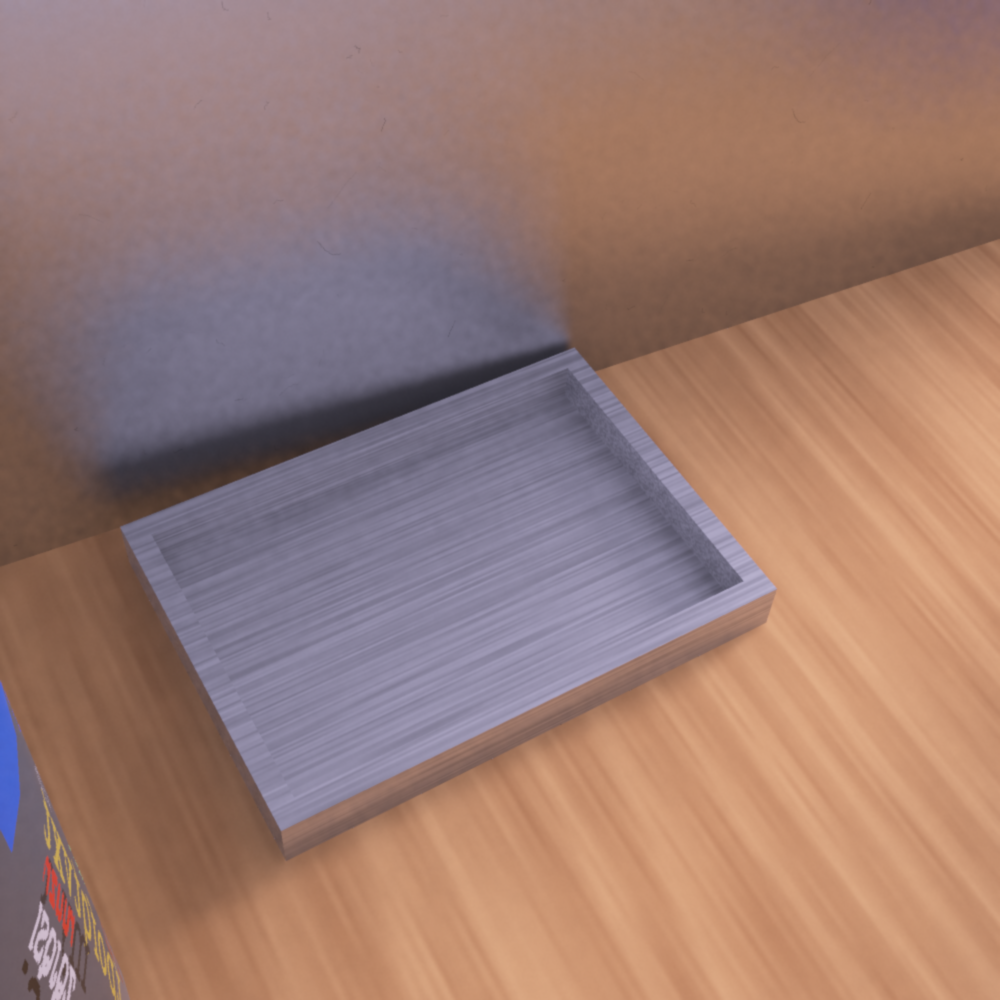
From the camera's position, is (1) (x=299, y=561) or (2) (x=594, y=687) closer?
(2) (x=594, y=687)

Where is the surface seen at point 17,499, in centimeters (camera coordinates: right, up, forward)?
(-8.9, 0.0, 27.2)

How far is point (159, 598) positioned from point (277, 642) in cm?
2.3

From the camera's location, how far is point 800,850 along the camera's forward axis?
25.3 centimetres

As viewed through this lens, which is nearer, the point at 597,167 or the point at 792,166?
the point at 597,167

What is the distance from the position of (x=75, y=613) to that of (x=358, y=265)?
8.4 centimetres

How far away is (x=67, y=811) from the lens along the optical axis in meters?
0.252

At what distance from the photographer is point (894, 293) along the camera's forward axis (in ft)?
1.122

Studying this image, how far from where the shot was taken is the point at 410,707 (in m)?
0.264

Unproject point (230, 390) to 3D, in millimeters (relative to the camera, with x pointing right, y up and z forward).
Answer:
(-50, 20, 276)

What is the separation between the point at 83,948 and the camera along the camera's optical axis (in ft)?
0.601

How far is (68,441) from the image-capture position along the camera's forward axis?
0.876 feet

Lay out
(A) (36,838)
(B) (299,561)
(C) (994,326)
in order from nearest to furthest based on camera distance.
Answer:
(A) (36,838) < (B) (299,561) < (C) (994,326)

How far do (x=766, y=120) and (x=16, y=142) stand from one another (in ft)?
0.470

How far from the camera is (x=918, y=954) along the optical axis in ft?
0.794

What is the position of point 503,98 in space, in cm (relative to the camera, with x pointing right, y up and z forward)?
(0.1, 6.9, 25.4)

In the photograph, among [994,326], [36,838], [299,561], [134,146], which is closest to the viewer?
[36,838]

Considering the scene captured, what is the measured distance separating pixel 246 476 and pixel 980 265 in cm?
18.0

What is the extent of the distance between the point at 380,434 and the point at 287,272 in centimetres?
4.5

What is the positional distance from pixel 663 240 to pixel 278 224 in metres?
0.086

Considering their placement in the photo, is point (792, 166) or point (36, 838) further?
point (792, 166)

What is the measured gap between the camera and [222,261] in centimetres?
25.2

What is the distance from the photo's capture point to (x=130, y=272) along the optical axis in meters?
0.245
